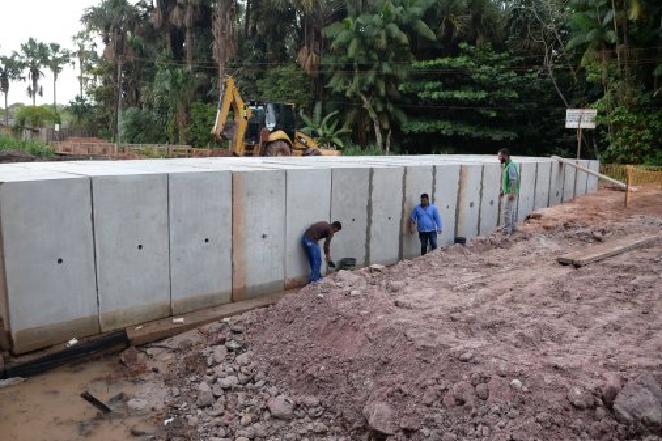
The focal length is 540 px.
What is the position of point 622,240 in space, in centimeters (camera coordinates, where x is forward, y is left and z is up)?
(1147, -607, -41)

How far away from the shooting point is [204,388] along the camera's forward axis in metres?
6.05

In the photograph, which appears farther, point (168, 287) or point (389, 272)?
point (389, 272)

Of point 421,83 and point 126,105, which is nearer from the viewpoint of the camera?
point 421,83

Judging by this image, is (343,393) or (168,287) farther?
(168,287)

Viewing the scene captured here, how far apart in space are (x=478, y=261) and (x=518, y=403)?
6222 millimetres

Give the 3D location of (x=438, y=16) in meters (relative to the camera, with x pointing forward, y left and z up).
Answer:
(32.28, -6.45, 12.22)

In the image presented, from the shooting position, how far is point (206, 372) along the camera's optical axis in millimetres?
6475

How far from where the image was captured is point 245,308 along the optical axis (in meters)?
8.32

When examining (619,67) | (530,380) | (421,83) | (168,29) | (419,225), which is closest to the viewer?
(530,380)

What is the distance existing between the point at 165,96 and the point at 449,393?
123ft

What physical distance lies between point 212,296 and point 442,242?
6.38m

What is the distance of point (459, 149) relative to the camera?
1350 inches

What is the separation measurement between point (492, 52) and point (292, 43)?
13.4 meters

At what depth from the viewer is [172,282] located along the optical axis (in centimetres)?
781

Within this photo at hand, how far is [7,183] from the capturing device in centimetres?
608

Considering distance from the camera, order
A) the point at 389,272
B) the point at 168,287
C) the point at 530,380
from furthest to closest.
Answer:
1. the point at 389,272
2. the point at 168,287
3. the point at 530,380

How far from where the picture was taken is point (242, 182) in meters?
8.46

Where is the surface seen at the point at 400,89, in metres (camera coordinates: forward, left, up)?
(30.96, -4.01, 7.53)

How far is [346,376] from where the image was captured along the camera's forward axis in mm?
5821

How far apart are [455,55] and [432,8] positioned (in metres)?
3.42

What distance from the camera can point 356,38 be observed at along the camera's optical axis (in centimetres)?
3044

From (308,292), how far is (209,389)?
2.20 meters
